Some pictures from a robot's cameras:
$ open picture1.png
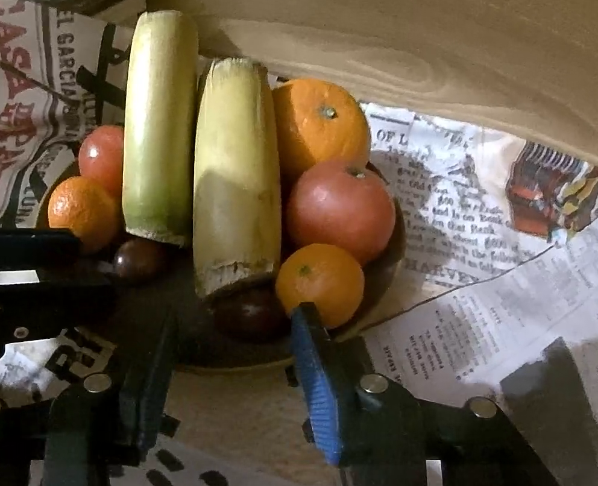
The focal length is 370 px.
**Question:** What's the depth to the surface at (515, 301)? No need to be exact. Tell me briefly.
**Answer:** 184 mm or so.

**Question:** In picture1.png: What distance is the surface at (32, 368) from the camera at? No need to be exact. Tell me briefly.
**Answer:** 132 mm or so.

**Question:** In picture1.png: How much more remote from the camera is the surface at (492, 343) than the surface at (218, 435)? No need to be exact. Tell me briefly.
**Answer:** About 36 mm further away.

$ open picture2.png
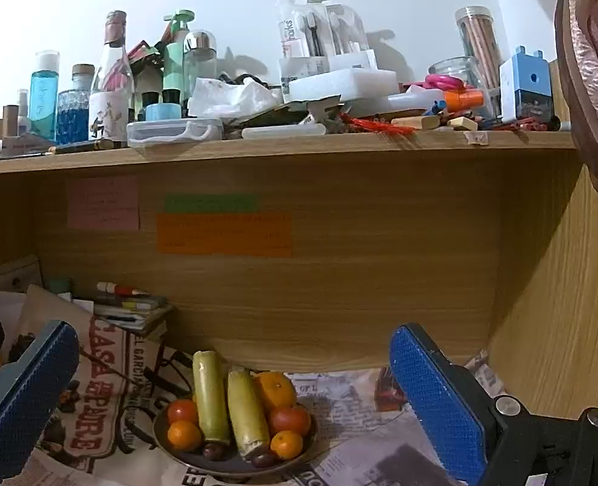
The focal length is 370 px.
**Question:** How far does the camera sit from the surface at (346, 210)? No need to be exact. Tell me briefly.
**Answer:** Roughly 513 mm.

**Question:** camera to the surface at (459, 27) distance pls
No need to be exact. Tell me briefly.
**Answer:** Somewhere near 410 mm.

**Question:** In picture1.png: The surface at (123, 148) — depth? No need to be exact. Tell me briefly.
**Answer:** The camera is 160 mm from the surface at (123, 148).

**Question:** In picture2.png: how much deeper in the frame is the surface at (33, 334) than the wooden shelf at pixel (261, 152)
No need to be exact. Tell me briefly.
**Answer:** Around 116 mm, I think.

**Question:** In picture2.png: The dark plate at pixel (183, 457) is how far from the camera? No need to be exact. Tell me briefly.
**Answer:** Close to 333 mm.

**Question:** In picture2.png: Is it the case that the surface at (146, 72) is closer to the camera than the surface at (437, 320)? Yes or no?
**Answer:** yes

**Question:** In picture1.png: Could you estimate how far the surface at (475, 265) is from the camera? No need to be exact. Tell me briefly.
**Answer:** I'd estimate 206 mm.

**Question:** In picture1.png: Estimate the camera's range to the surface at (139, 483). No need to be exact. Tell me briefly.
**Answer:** Around 109 mm.

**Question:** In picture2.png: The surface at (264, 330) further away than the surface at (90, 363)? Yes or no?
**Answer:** yes

